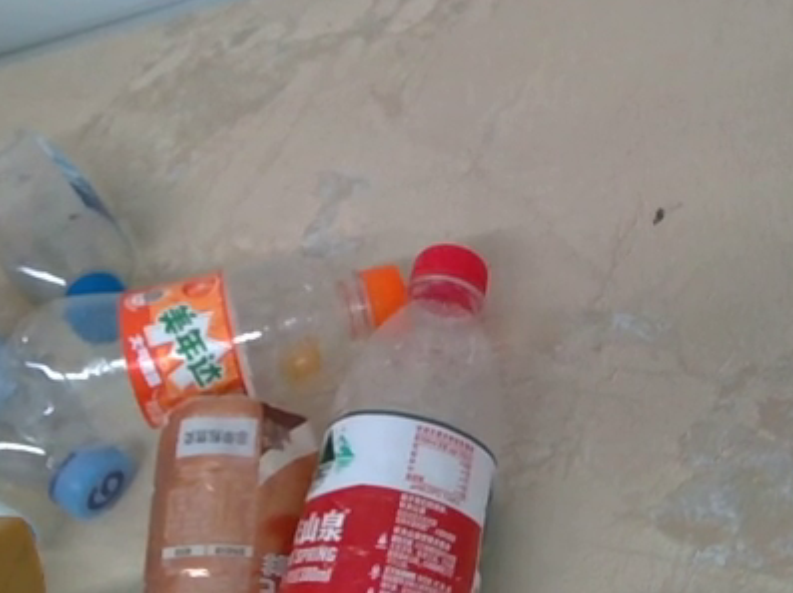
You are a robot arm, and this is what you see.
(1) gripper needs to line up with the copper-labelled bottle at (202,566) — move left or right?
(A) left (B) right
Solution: A
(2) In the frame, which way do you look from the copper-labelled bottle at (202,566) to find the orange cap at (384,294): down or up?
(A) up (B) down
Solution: A
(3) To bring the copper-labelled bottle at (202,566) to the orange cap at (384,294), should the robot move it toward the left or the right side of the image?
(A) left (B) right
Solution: B
